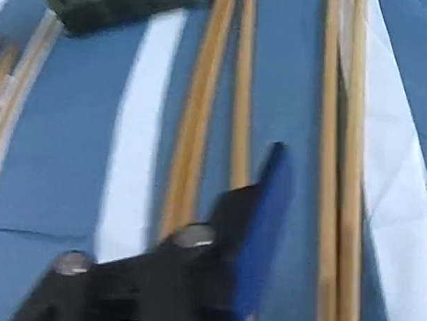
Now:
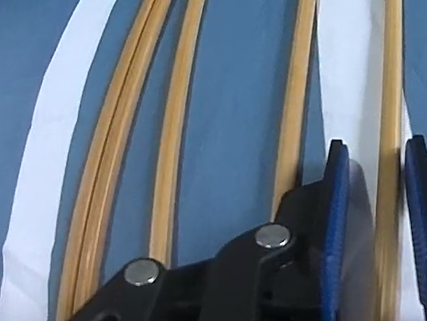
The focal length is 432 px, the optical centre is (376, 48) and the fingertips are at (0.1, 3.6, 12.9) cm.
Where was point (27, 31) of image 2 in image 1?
[93, 73]
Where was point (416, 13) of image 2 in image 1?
[409, 41]
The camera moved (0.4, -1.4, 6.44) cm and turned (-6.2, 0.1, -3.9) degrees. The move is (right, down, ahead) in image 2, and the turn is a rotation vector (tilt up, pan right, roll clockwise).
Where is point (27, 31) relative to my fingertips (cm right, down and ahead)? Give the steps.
Same point in image 1: (93, 73)
Lens distortion: too large to triangulate
Depth: about 17.8 cm
Right of the camera: about -19.0 cm
Down from the camera: about -0.9 cm
From the fingertips = (right, down, depth) - fingertips = (-19.0, -0.9, 17.8) - (0.1, 3.6, 12.9) = (-19.1, -4.5, 4.9) cm
If I closed now, would that point be between the fingertips? no
